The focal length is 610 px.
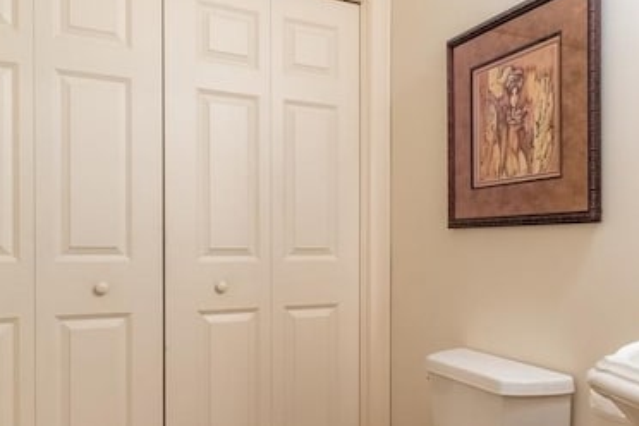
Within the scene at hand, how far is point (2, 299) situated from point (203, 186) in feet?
2.21

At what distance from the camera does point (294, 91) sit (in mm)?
2239

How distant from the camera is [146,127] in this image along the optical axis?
2033mm

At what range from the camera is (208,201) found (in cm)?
210

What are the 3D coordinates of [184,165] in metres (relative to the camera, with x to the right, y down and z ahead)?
(-0.43, -0.15, 2.07)

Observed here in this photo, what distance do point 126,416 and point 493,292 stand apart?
1.22m

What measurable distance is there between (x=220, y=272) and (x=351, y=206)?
21.4 inches

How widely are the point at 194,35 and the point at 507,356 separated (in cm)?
143

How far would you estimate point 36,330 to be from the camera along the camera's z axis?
1879 mm

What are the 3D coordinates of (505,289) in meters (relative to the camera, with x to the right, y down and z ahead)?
(0.52, 0.21, 1.66)

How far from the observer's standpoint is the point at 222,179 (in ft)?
6.95

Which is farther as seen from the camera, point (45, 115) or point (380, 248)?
point (380, 248)

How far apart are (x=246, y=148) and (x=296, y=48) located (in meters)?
0.41

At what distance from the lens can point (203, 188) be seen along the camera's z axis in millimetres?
2096

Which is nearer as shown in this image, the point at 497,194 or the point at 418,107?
the point at 497,194

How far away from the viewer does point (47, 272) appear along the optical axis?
1896 millimetres

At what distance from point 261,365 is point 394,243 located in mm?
660

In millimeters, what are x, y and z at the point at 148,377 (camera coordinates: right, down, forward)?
(-545, 531, 1988)

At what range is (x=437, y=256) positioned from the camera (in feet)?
6.58

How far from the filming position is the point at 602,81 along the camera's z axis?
1.39 metres

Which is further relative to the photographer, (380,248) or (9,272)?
(380,248)
